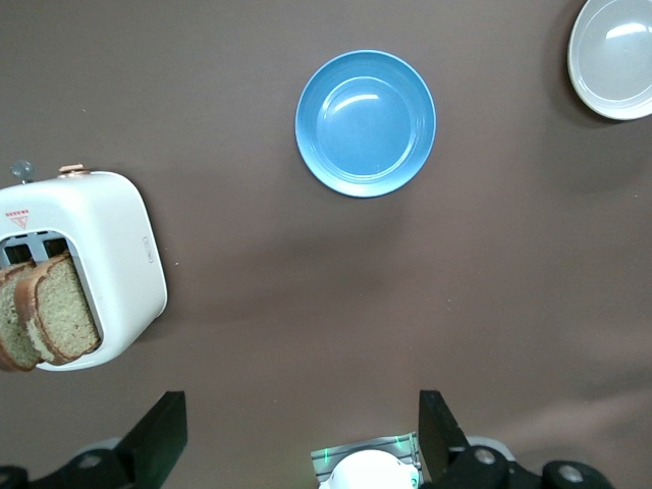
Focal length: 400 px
- If I poke the toaster on its right side, will it slide toward the centre of the photo?
A) yes
B) no
- B)
- Sharing only one half of the picture, left or right, which half would mostly leave out the toaster?
A) left
B) right
- B)
